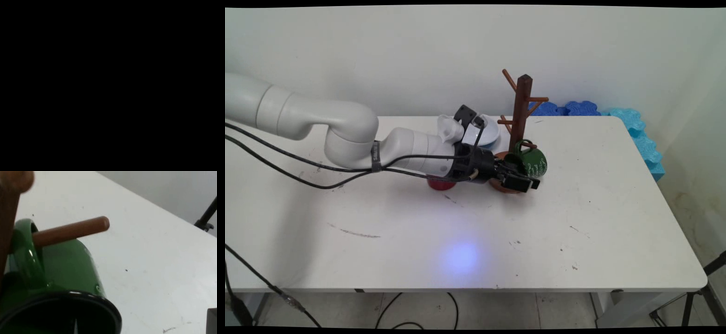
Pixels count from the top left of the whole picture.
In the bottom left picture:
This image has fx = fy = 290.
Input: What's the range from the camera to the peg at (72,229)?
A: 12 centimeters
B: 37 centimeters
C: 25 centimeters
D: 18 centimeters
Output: D: 18 centimeters
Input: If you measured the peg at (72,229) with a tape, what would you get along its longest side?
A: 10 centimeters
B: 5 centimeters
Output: B: 5 centimeters
